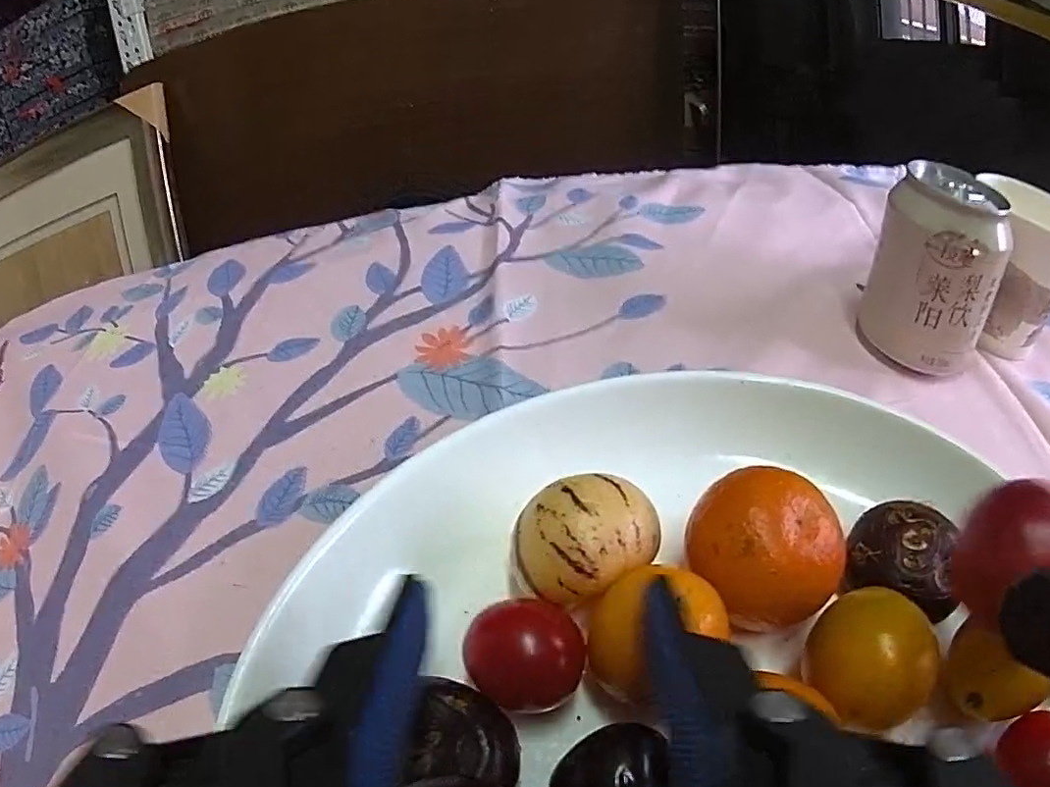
If the rule is 'grab the paper cup unless it is farther from the camera than the small red tomato @ (523, 649)', should the paper cup be grabbed?

No

Plotting raw top-origin pixel (x, y) centers on a standard y-up chart, which point sits nearer the chart's top, the small red tomato @ (523, 649) or the paper cup?

The small red tomato

In a depth map where nearer surfaces are rendered brighter, which of the small red tomato @ (523, 649) or the paper cup would appear darker?

The paper cup

If a divider is placed between the small red tomato @ (523, 649) and the paper cup, on which side of it in the image does the paper cup end up, right or left?

Right

With pixel columns counted from the left edge, is the paper cup's column minus the centre column negative or positive?

Positive

